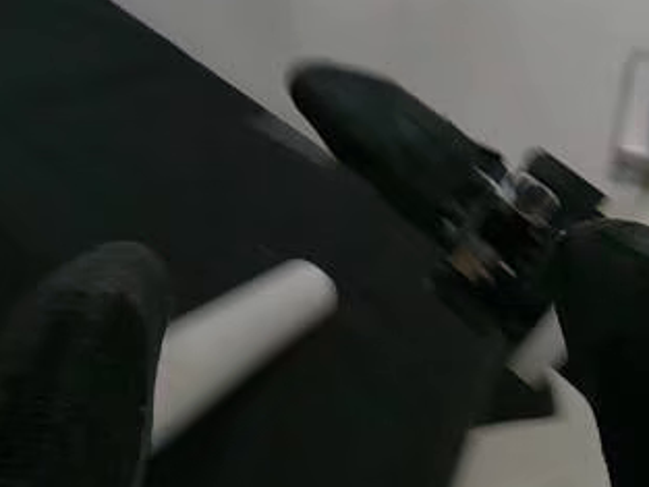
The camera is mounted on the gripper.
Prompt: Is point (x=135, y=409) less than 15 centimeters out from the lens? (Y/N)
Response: Y

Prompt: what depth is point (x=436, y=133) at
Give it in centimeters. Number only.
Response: 29

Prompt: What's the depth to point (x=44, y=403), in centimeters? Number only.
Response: 7

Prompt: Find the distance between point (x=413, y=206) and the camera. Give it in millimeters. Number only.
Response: 293

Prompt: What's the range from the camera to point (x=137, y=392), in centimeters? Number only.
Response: 8

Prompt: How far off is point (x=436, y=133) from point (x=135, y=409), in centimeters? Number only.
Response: 22

